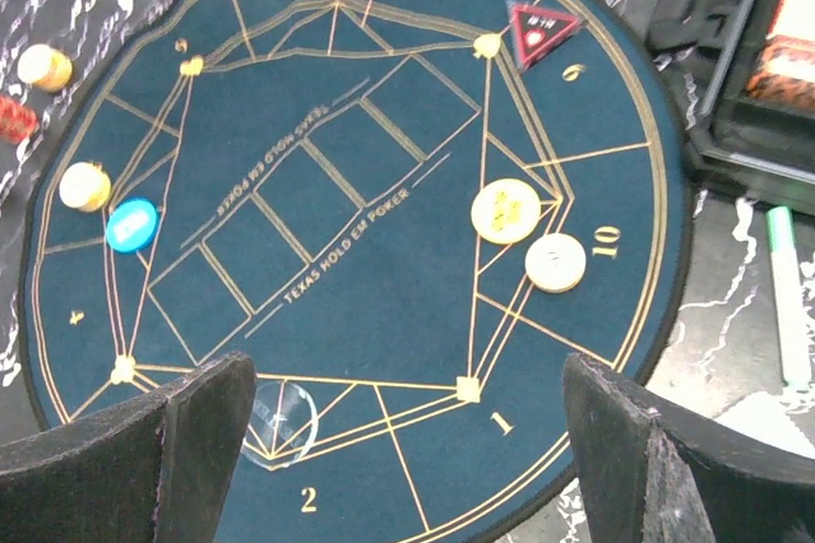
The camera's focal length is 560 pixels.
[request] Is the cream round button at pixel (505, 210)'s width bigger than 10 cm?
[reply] No
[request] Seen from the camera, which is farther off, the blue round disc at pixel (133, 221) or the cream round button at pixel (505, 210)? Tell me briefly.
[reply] It would be the blue round disc.
